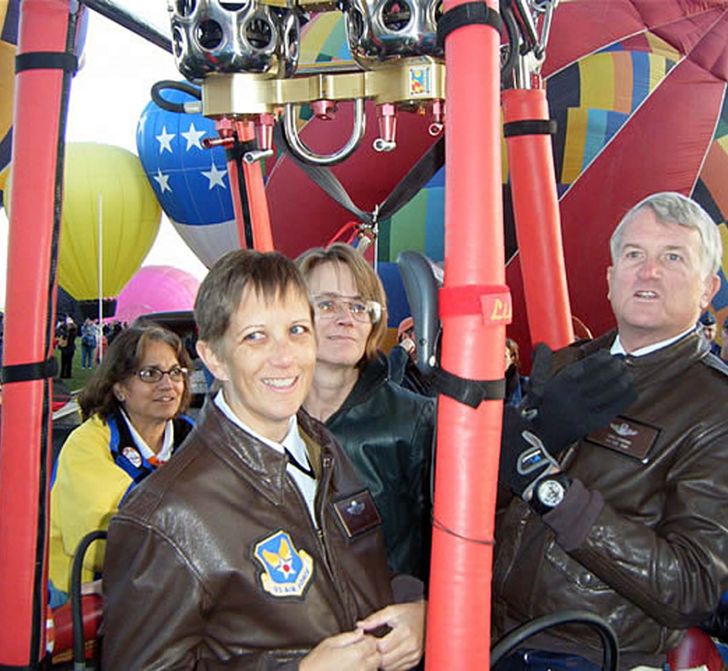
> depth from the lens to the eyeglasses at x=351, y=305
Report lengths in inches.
Roughly 81.3 inches from the viewpoint.
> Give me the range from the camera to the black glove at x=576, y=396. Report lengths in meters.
The black glove at x=576, y=396 sits about 1.885 meters away.
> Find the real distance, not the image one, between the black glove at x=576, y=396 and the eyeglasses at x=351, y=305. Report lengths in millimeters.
Roughly 410 millimeters in a straight line.
